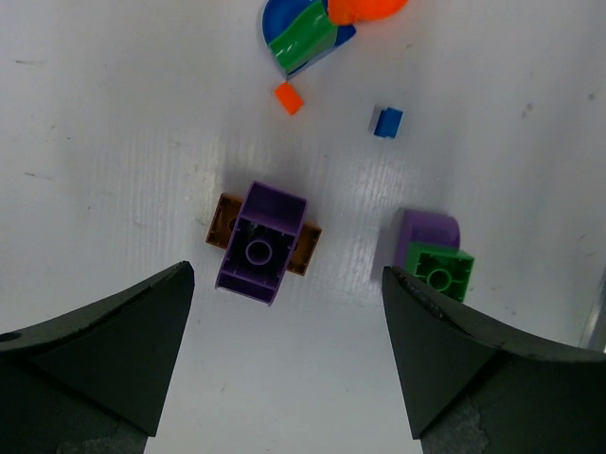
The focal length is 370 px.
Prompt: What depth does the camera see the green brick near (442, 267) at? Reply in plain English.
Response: From the lens, the green brick near (442, 267) is about 8 in away.

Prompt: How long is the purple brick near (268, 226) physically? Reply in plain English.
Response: Physically, the purple brick near (268, 226) is about 2 in in length.

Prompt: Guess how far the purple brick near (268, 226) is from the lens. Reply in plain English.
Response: From where the picture was taken, the purple brick near (268, 226) is about 7 in away.

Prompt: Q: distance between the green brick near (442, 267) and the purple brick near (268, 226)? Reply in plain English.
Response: A straight line from the green brick near (442, 267) to the purple brick near (268, 226) would be 4 in long.

